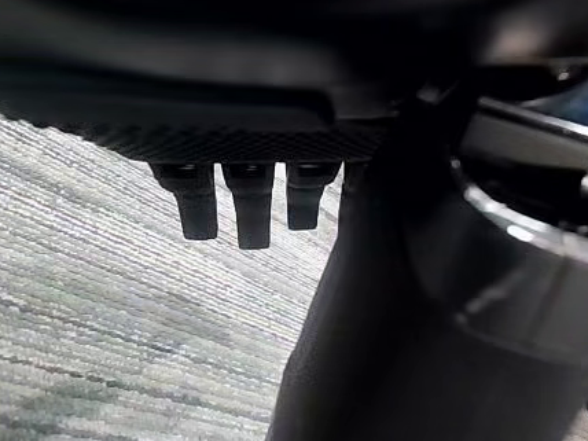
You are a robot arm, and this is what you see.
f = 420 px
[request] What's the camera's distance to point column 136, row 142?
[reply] 8.1 cm
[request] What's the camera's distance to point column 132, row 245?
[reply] 24.8 cm
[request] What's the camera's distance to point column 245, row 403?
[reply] 25.4 cm
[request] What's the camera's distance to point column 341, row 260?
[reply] 6.7 cm
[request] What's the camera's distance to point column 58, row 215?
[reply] 22.3 cm
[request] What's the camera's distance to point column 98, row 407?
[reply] 19.3 cm
